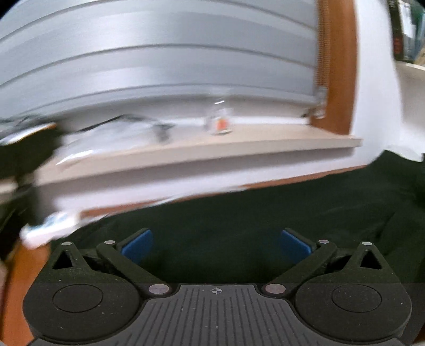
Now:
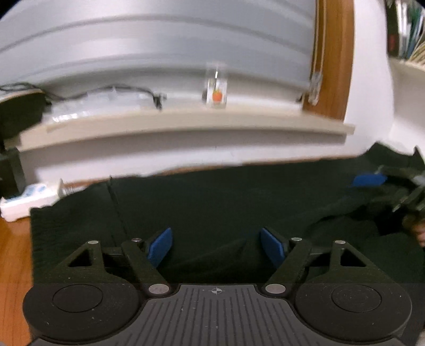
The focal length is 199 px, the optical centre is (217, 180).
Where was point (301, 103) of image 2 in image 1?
[307, 119]
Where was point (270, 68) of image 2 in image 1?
[274, 86]
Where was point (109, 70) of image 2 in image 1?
[115, 102]
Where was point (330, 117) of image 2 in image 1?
[338, 130]
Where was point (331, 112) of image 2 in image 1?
[339, 124]
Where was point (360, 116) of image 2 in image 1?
[369, 125]
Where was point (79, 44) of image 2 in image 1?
[84, 77]
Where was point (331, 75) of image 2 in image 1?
[336, 88]
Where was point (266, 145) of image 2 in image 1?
[273, 166]
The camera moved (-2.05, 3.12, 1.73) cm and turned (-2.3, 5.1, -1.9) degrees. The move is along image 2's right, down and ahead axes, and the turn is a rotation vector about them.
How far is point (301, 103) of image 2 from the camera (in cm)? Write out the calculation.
Match in image 1: (307, 119)
Lens distortion: too large to triangulate
Depth ~ 53.6 cm
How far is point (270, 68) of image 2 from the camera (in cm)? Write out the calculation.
Match in image 1: (274, 86)
Lens distortion: too large to triangulate
Depth ~ 40.8 cm
